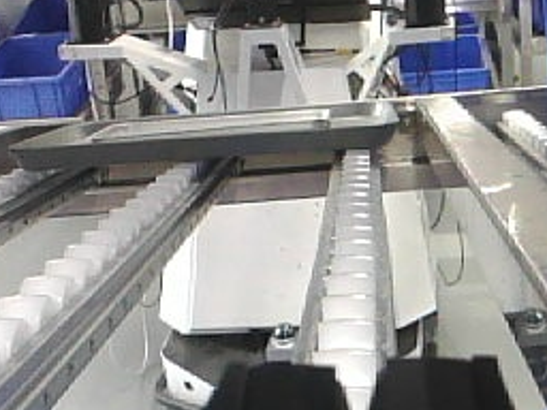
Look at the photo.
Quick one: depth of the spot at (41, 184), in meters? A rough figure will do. Estimated at 0.92 m.
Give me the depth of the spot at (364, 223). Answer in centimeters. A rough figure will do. 60 cm.
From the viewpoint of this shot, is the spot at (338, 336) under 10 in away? No
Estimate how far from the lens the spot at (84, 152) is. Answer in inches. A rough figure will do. 37 in.
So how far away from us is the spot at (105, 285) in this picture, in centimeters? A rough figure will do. Close to 55 cm.
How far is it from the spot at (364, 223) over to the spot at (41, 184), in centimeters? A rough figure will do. 41 cm or so.
